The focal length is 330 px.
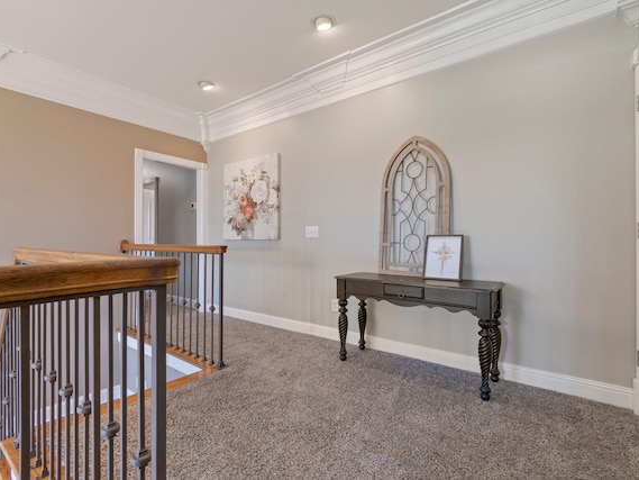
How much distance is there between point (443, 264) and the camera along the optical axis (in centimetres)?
240

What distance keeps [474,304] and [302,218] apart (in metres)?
1.87

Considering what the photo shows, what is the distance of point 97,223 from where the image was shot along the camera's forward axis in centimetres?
338

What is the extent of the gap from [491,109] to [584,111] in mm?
534

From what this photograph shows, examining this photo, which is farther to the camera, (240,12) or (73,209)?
(73,209)

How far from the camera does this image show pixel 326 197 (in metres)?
3.18

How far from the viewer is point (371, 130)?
289cm

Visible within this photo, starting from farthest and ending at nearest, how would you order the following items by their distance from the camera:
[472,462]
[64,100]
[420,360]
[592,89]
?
[64,100] > [420,360] > [592,89] > [472,462]

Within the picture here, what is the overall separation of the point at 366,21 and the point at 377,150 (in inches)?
37.1

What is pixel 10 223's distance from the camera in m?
2.84

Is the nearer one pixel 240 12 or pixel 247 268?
pixel 240 12

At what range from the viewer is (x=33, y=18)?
235 cm

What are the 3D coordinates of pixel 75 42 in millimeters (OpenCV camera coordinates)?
(-1972, -1600, 2643)

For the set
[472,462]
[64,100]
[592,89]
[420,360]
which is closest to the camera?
[472,462]

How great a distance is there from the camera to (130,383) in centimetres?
369

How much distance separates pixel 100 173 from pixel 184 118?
122 cm

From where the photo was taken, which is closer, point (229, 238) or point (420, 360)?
point (420, 360)

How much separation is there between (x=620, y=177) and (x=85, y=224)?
4.35 m

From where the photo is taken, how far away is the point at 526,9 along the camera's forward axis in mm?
2148

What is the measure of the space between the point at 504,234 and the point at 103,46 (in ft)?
11.4

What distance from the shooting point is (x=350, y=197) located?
301cm

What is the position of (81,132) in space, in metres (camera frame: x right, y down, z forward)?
(-2.38, -1.08, 3.27)

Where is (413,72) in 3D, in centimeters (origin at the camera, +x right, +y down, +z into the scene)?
(77, -136, 266)
